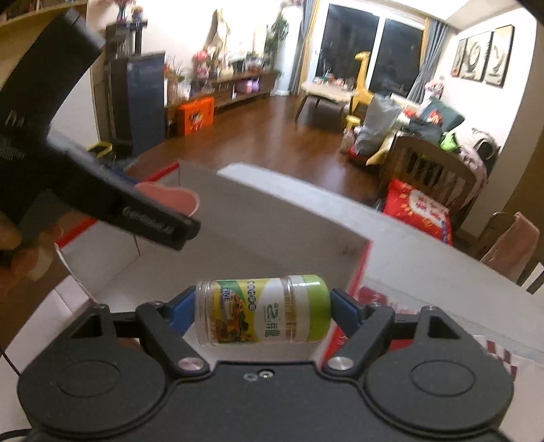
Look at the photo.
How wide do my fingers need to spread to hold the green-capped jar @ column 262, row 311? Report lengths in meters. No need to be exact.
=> It's about 0.03 m across.
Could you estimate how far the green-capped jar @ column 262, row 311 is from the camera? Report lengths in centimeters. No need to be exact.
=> 12 cm.
